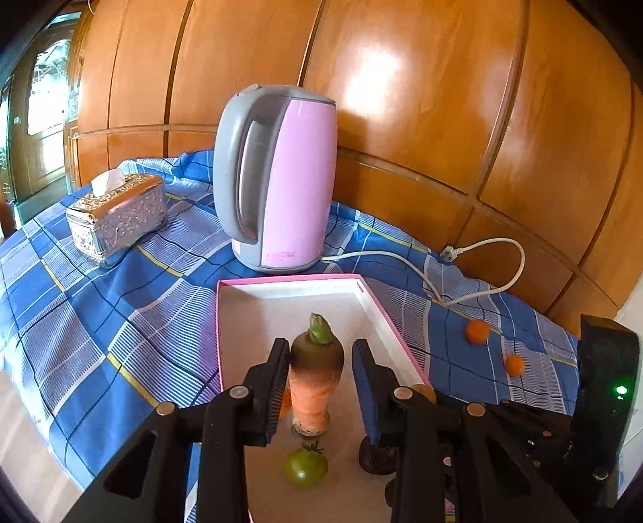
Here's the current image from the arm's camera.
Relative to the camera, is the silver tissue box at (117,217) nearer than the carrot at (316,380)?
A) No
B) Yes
A)
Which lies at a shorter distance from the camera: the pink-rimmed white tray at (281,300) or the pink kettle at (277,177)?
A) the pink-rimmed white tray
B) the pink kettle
B)
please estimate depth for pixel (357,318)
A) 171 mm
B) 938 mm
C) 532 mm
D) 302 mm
D)
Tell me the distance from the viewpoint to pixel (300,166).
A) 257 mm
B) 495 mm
A)
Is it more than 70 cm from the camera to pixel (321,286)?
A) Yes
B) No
B)
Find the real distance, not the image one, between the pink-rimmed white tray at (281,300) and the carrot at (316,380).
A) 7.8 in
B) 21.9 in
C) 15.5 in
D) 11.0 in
A)
